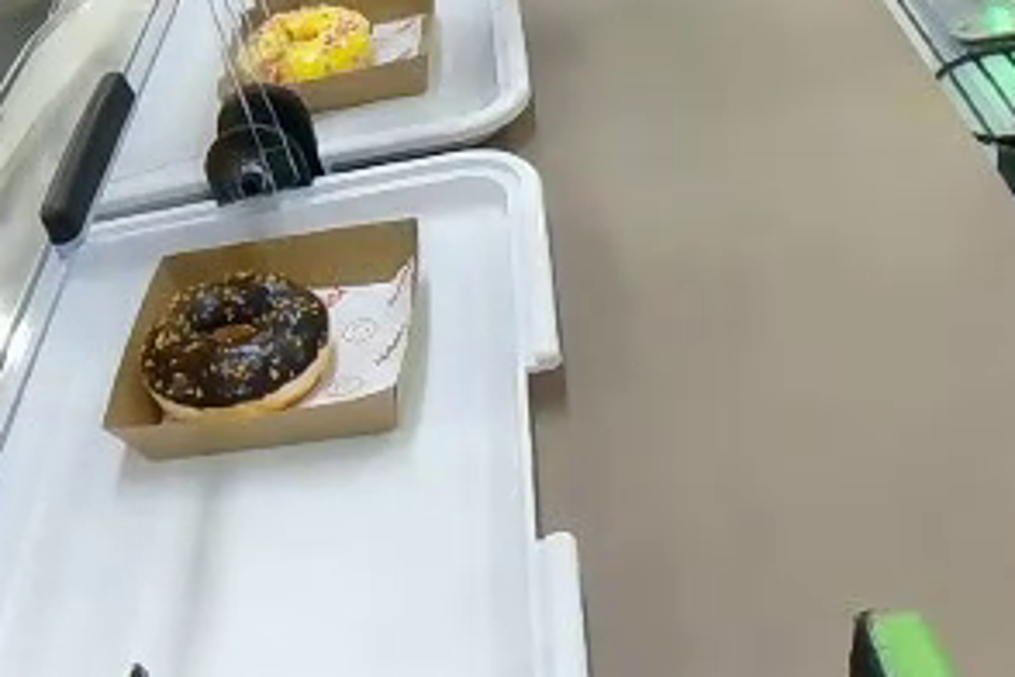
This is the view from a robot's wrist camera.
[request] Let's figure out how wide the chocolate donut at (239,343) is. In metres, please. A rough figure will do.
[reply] 0.09
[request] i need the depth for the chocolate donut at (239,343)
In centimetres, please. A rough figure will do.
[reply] 59
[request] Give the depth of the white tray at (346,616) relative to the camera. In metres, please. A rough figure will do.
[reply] 0.48
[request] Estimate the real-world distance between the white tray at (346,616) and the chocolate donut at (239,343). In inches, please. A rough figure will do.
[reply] 6
